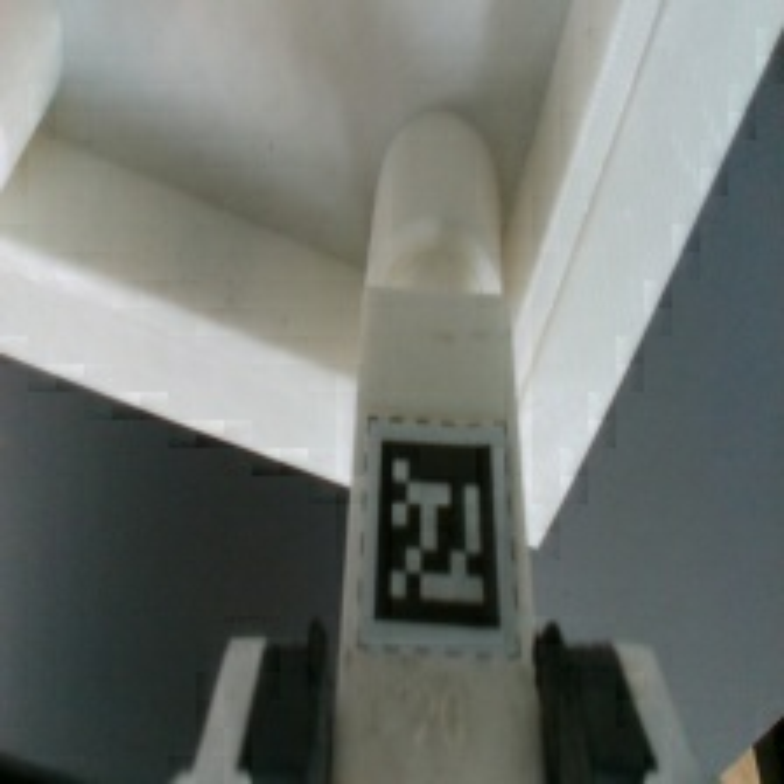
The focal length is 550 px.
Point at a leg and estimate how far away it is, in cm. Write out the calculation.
Position in the image: (439, 351)
Edge pixels: (355, 449), (516, 449)
Apparent size = 516 - 355 = 161 px
Actual size ≈ 2.4 cm
Distance = focal length · actual size / apparent size = 550 · 2.4 / 161 = 8.2 cm
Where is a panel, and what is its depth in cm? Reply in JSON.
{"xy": [141, 316], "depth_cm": 14.1}
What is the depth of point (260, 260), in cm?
15.2
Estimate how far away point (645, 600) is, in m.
0.221
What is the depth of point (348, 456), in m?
0.157
